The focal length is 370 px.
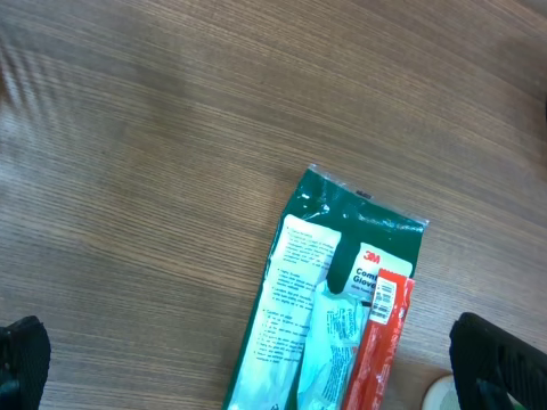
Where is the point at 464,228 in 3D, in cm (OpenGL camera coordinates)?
(18.9, -2.3, -37.3)

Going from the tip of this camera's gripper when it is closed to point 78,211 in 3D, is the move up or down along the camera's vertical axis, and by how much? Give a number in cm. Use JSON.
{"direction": "up", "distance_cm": 2.9}

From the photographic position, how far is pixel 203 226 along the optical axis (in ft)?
0.96

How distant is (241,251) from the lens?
0.30 m

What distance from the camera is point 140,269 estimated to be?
27.5 centimetres

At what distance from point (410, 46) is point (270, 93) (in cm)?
15.7

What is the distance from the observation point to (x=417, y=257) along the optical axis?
35.2 cm

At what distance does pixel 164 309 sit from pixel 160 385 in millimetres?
57

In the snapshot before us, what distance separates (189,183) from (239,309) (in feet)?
0.35

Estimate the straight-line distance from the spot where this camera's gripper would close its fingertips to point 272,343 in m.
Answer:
0.20

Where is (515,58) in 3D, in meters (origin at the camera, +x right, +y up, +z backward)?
(0.262, 0.159, -0.409)

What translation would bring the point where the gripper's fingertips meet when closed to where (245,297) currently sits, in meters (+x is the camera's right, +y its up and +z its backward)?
(-0.018, -0.041, -0.204)

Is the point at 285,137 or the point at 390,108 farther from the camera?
the point at 390,108

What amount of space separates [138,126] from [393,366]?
0.30 metres

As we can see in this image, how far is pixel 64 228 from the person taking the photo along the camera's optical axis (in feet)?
0.85

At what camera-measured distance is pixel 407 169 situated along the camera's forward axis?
1.167 feet

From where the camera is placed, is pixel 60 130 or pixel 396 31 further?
pixel 396 31

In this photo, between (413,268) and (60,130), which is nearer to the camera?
(60,130)

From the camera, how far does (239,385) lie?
0.28 m

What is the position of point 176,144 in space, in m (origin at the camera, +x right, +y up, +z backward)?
(-0.077, 0.048, -0.289)

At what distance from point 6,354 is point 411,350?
0.34 meters

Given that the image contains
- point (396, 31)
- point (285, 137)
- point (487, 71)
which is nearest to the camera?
point (285, 137)

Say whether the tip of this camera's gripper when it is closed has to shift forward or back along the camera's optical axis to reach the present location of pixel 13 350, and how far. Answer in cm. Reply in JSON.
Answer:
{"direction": "back", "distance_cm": 2.1}

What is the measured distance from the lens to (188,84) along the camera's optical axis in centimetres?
29.5

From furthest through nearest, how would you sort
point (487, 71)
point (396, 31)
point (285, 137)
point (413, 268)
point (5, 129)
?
point (487, 71)
point (396, 31)
point (413, 268)
point (285, 137)
point (5, 129)

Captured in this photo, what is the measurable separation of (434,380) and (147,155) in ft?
1.08

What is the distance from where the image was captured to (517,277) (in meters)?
0.39
